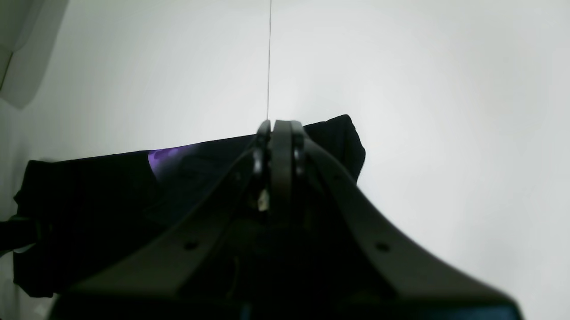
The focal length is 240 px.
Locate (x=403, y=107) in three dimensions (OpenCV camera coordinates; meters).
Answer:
(0.125, -0.056, 0.258)

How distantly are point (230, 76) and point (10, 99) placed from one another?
1.562 ft

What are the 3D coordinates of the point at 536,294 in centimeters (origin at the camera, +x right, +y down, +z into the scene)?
(20.4, 10.9, 19.3)

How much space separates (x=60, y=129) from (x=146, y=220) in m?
0.26

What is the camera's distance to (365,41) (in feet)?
0.95

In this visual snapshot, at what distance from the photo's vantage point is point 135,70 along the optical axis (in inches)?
15.16

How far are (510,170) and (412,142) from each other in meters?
0.09

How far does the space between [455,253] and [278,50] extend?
29.8 centimetres

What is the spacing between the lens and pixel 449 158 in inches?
9.24

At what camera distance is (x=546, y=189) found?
20.8 cm

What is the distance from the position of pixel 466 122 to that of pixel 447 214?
9.2 centimetres

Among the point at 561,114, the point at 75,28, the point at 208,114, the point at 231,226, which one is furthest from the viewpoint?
the point at 75,28

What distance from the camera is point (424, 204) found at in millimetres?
231

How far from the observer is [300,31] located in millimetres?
319

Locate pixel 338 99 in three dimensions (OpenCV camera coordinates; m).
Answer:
(0.060, -0.070, 0.280)

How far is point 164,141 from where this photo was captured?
13.07 inches

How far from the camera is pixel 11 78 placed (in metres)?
0.48

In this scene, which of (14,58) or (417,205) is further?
(14,58)

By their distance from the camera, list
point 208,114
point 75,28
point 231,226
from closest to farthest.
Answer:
point 231,226
point 208,114
point 75,28

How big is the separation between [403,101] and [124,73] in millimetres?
413

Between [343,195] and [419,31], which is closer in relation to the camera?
[343,195]

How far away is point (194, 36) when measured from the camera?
36.9 cm

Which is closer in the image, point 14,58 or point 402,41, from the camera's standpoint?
point 402,41
